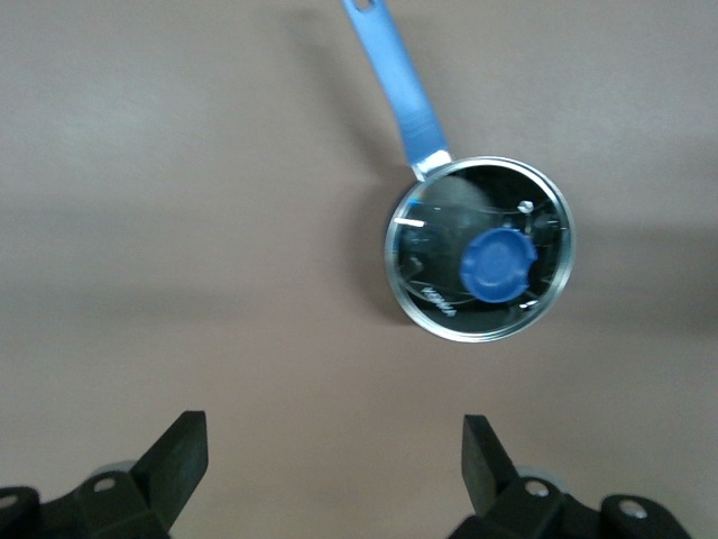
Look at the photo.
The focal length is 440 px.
- the surface at <297, 380> to the surface at <371, 482> dist: 6.6 in
- the surface at <60, 106> range from camera: 16.6 in
- range to the surface at <371, 482>: 21.4 in
- the surface at <297, 380> depth estimate: 19.9 in
